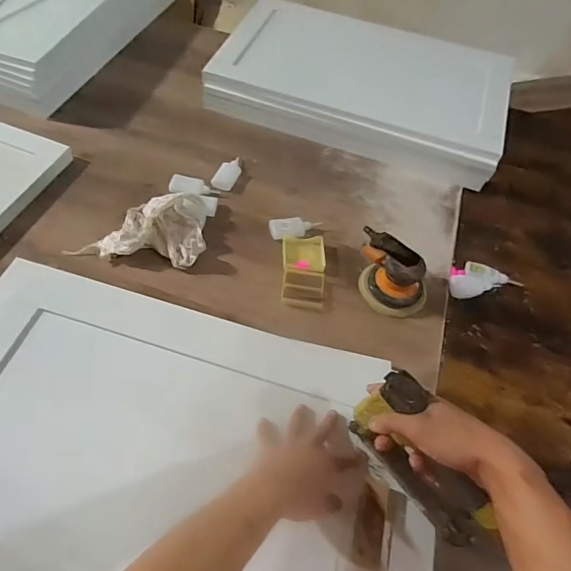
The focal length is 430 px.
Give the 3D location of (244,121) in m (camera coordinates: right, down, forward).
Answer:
(-0.101, -0.389, 1.043)

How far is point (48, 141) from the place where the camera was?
86.2cm

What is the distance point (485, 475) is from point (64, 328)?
1.804 feet

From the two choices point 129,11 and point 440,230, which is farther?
point 129,11

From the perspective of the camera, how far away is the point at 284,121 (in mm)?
1032

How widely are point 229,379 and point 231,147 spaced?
1.953 ft

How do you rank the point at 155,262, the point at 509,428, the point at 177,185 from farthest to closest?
the point at 177,185 > the point at 155,262 > the point at 509,428

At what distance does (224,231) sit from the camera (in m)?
0.832

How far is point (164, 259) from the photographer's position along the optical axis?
777 mm

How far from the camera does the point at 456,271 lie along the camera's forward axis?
0.846 m

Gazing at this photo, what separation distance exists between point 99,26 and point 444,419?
3.687ft

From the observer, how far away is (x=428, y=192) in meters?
0.979

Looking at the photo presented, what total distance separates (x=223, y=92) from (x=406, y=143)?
0.429m

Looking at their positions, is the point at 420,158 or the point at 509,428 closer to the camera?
the point at 509,428

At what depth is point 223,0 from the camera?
240.3cm

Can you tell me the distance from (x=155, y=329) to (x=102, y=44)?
81.8cm

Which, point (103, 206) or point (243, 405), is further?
point (103, 206)

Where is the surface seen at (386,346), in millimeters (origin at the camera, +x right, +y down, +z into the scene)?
(170, 105, 746)

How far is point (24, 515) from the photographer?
45.9 centimetres

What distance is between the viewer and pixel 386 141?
993 mm

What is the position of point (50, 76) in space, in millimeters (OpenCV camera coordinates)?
(-512, -453, 914)

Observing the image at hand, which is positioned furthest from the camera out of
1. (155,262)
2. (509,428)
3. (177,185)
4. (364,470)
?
(177,185)
